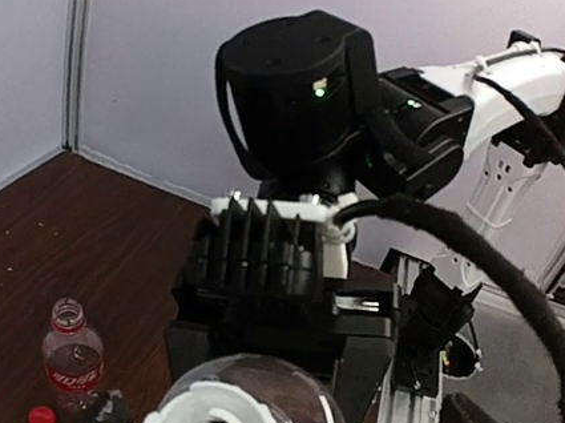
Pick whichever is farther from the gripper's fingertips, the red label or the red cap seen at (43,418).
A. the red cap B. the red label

A.

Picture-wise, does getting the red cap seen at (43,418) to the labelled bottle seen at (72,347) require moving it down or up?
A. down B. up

B.

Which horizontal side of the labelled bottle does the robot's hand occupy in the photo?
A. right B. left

A.

